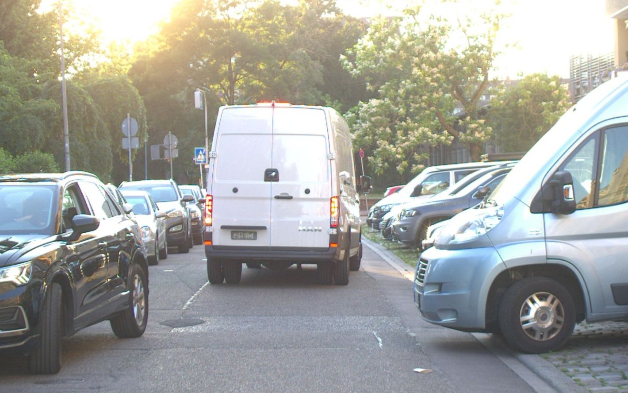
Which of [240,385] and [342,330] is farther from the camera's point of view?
[342,330]

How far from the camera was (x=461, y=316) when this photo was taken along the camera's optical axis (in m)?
13.3

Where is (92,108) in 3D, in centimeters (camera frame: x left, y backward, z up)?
(811, -5536, 321)

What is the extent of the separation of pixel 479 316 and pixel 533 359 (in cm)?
65

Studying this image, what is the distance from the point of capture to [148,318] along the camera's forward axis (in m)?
14.3

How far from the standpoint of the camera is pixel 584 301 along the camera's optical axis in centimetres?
1306

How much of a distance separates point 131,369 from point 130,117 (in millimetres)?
45842

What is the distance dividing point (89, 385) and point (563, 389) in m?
3.42

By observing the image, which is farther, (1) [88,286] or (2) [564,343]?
(2) [564,343]

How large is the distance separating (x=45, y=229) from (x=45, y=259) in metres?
0.68

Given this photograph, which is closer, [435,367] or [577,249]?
[435,367]

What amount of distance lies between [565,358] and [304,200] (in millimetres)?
8788

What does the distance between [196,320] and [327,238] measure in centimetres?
499

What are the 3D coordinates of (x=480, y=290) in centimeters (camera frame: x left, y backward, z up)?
(-144, -1306, -80)

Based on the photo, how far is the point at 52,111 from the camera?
5500cm

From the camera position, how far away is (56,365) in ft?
38.2

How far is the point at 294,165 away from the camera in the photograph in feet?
69.0

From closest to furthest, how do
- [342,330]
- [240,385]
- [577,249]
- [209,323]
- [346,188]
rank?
[240,385] < [577,249] < [342,330] < [209,323] < [346,188]

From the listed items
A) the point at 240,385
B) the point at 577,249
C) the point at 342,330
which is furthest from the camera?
the point at 342,330

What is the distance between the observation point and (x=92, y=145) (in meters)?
54.9

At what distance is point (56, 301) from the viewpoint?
453 inches

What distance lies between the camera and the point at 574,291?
13023 millimetres

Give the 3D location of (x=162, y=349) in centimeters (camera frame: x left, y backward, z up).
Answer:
(134, -1332, -134)
